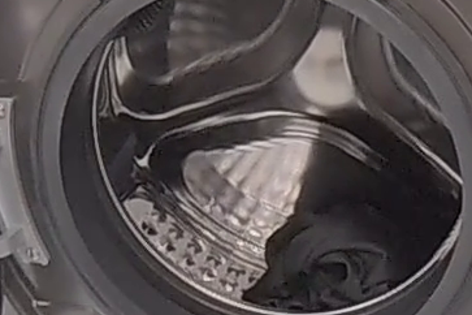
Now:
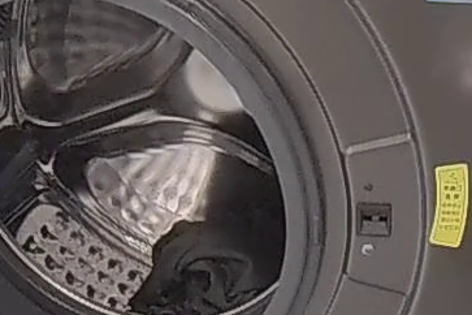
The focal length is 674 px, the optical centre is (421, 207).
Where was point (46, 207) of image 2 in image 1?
[143, 202]
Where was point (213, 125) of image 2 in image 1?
[321, 119]
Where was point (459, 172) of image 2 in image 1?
out of view
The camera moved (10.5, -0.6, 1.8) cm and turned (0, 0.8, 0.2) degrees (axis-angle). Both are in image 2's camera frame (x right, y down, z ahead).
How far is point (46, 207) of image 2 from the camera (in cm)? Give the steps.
Match in image 1: (143, 202)
Lens distortion: too large to triangulate
Depth ≈ 71.6 cm
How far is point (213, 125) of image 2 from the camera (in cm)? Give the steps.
Match in image 1: (321, 119)
Lens distortion: too large to triangulate
Depth ≈ 70.1 cm
